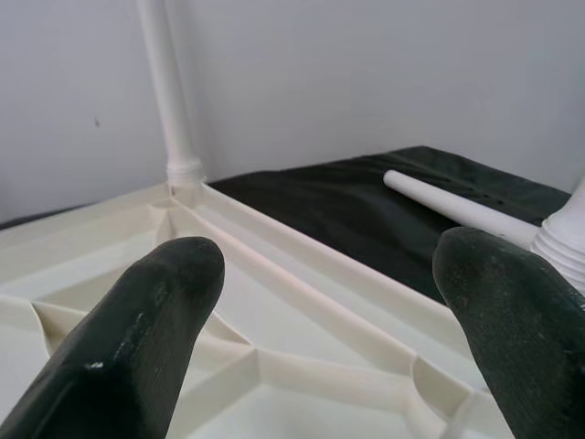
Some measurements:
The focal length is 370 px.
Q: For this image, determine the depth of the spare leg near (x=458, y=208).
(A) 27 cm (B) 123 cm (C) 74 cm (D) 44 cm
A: (D)
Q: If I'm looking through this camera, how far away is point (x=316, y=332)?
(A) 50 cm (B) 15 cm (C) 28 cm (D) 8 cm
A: (C)
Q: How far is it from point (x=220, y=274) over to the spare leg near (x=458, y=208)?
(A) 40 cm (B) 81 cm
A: (A)
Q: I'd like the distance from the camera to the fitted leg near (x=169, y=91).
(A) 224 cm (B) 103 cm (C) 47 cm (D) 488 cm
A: (C)
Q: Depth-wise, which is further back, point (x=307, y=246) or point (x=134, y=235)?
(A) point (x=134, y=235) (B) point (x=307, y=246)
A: (A)
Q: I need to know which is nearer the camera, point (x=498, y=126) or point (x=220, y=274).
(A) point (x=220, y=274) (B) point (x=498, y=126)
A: (A)
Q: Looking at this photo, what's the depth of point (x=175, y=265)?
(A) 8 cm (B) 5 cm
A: (A)
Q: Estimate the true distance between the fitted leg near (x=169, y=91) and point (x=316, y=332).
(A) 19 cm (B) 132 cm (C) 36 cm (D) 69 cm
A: (C)
